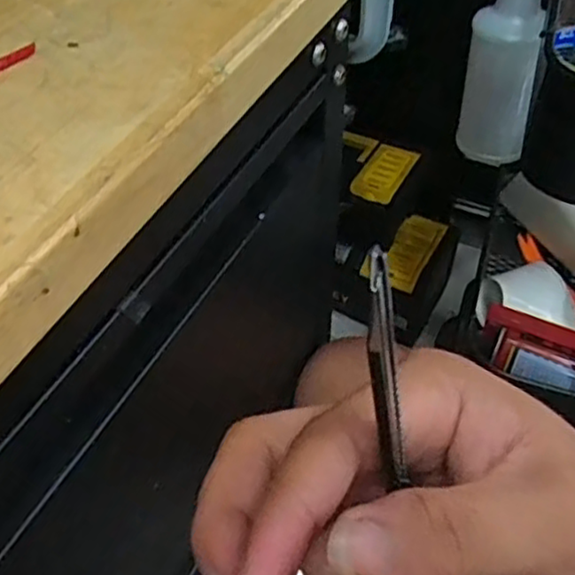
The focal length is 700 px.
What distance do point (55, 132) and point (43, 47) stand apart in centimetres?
6.6

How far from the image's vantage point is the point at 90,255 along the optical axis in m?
0.23

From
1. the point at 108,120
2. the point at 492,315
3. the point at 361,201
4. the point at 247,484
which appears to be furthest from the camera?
the point at 361,201

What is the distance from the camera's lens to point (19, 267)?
8.11 inches

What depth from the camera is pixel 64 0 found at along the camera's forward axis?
32.4cm

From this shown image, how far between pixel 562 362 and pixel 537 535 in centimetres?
50.9

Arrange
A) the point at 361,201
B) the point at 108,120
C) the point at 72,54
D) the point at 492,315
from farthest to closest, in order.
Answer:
the point at 361,201, the point at 492,315, the point at 72,54, the point at 108,120

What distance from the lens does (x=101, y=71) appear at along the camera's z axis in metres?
0.28

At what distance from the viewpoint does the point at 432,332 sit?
1262mm

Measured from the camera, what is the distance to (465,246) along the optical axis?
1369 mm

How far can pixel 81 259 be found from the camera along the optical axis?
0.751ft

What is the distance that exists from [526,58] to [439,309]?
65.3 centimetres

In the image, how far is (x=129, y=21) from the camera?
0.31 meters

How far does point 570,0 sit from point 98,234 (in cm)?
61.4

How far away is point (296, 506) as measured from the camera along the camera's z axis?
0.17 meters

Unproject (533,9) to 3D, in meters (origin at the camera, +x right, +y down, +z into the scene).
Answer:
(0.244, -0.276, 0.675)

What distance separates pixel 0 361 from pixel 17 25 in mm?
175

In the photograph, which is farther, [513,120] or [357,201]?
[357,201]

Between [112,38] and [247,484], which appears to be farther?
[112,38]

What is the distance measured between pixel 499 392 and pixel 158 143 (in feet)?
0.47

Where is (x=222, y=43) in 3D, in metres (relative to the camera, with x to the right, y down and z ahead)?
(-0.028, -0.105, 0.294)

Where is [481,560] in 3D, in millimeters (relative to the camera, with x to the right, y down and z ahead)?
(45, 63, 164)

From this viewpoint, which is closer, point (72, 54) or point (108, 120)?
point (108, 120)
